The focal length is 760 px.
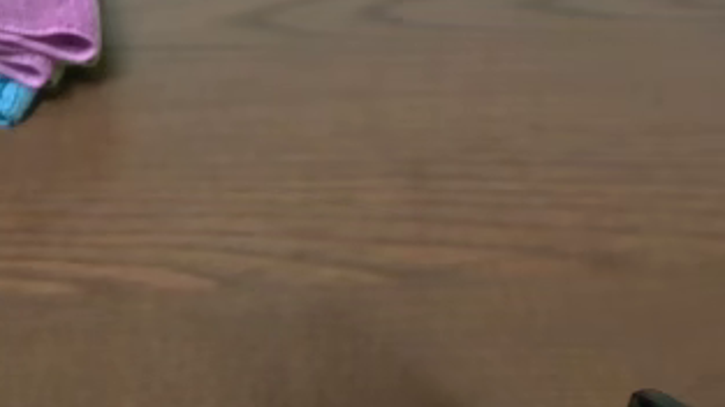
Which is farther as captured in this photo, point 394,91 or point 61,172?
point 394,91

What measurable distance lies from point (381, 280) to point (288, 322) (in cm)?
4.5

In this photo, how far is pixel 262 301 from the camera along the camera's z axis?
12.55 inches

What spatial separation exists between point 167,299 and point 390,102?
18.1 cm

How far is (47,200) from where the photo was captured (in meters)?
0.367

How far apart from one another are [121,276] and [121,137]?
10.9 centimetres

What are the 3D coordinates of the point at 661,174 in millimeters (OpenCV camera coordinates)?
(143, -15, 387)

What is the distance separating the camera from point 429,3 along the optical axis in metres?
0.530

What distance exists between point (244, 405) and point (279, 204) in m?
0.115

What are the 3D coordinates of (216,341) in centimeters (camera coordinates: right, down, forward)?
(-6.0, 5.6, 30.3)

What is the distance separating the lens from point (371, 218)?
1.179 feet

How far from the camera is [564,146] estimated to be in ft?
1.323

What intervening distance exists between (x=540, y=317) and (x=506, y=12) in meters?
0.268

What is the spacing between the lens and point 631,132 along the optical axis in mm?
412

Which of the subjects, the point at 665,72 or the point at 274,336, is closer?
the point at 274,336

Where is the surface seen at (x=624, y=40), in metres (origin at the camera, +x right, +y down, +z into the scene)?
(0.160, -0.102, 0.488)

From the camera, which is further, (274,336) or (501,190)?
(501,190)

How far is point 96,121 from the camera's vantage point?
42.0cm

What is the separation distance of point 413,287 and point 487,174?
88mm

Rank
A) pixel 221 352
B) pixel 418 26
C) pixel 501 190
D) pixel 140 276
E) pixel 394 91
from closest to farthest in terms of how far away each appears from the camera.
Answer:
pixel 221 352, pixel 140 276, pixel 501 190, pixel 394 91, pixel 418 26

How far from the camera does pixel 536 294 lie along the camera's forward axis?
1.069 feet

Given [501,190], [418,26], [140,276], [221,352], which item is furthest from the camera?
[418,26]

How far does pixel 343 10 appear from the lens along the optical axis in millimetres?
526
